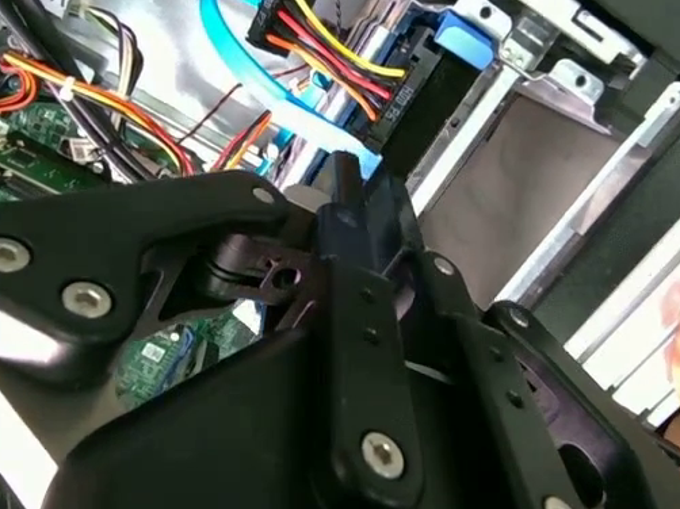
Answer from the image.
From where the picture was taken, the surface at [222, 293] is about 4.4 in away.
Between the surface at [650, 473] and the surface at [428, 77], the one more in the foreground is the surface at [650, 473].
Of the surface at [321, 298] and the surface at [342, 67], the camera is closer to the surface at [321, 298].
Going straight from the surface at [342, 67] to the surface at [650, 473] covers 4.9 in.
